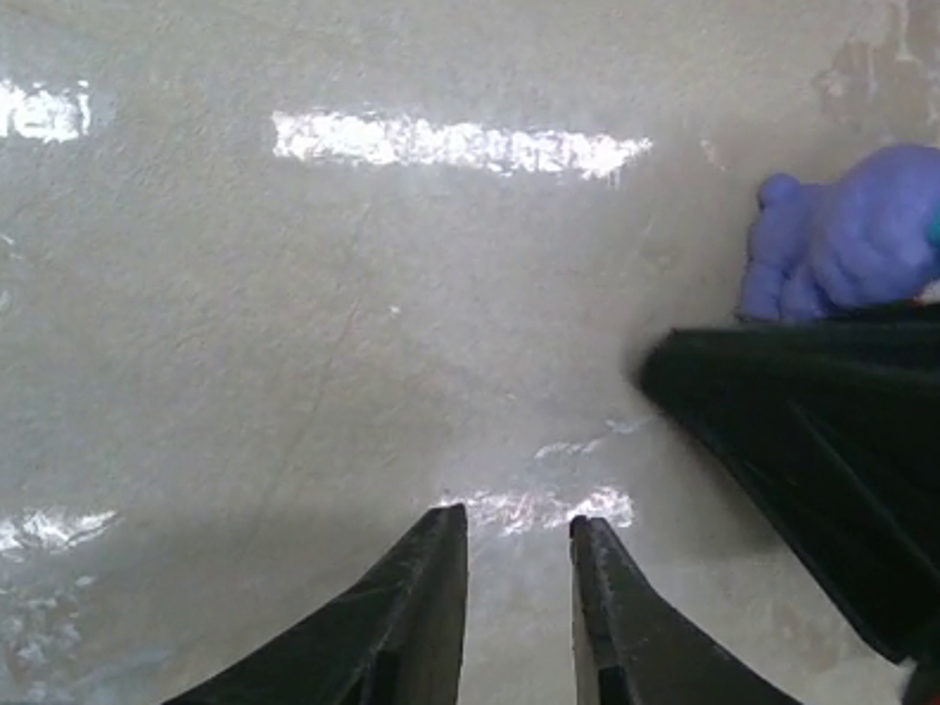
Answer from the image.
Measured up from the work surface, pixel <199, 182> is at zero centimetres.
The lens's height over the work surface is nineteen centimetres.
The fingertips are six centimetres off the work surface.
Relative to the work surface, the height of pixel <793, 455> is three centimetres.
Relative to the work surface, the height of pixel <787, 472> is three centimetres.
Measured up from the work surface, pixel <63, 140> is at zero centimetres.
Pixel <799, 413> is four centimetres above the work surface.
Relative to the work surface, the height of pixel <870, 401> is five centimetres.
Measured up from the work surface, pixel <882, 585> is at five centimetres.
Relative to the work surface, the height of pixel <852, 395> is five centimetres.
